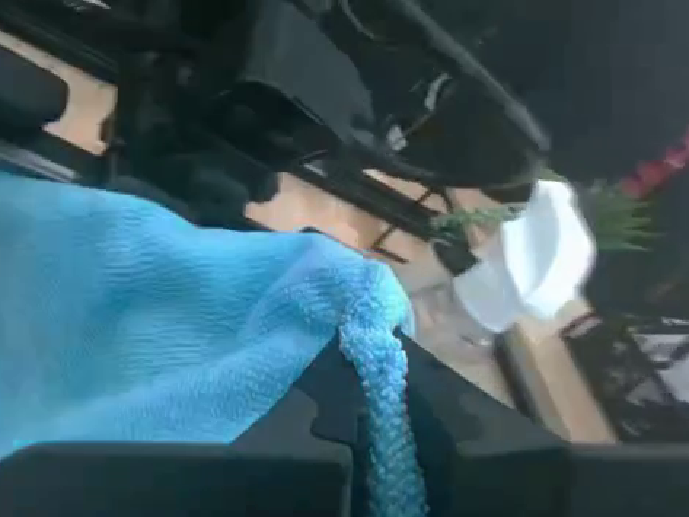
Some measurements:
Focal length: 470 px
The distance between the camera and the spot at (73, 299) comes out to 125 millimetres.
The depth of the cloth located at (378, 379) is 79 millimetres.
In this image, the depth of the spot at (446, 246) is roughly 609 millimetres.
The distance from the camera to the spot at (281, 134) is 164 millimetres.
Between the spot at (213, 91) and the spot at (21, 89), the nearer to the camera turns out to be the spot at (21, 89).
